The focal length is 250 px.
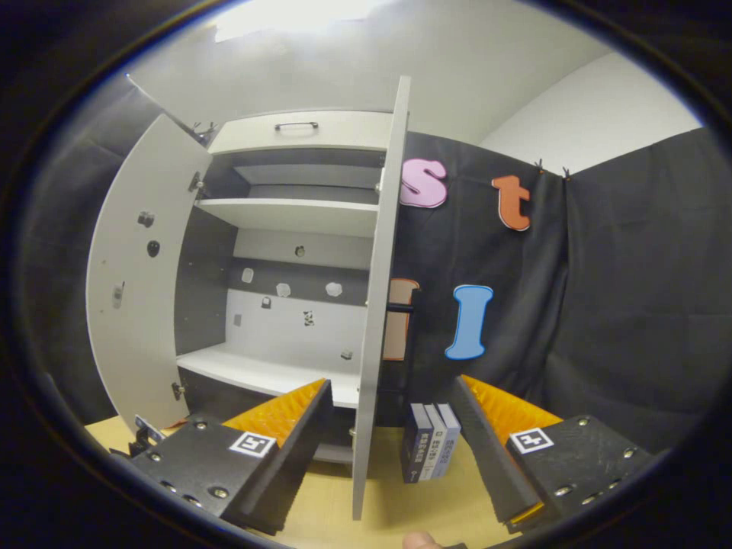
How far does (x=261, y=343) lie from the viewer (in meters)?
0.750

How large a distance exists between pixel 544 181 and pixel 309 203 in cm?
94.2

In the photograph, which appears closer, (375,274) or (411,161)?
(375,274)

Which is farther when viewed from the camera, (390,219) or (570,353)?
(570,353)

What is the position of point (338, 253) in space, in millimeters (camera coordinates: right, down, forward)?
(-89, -76, 771)

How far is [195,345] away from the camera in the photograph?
559 mm

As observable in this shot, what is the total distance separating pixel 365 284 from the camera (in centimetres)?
76.6

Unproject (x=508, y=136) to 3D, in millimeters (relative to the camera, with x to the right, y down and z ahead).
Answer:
(1020, -1188, 1312)

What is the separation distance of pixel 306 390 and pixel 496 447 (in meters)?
0.109

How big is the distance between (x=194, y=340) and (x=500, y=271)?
3.375 ft

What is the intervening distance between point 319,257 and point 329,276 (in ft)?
0.248

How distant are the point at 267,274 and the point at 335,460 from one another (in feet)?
2.258

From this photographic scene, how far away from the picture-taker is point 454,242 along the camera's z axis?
0.784m

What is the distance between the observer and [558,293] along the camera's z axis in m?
0.718

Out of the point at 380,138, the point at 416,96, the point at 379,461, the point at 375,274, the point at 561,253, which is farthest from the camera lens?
the point at 416,96

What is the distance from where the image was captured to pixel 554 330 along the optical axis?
0.716 m

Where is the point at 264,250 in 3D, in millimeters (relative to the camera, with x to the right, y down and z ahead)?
(-345, -92, 769)

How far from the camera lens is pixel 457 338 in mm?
787

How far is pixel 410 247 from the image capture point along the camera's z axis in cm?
79.7

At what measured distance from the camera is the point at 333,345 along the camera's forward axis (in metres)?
0.753

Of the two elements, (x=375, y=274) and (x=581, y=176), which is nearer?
(x=375, y=274)

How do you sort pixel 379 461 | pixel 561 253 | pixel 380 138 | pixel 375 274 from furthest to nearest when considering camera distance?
pixel 561 253
pixel 379 461
pixel 380 138
pixel 375 274

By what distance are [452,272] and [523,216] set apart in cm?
39.1
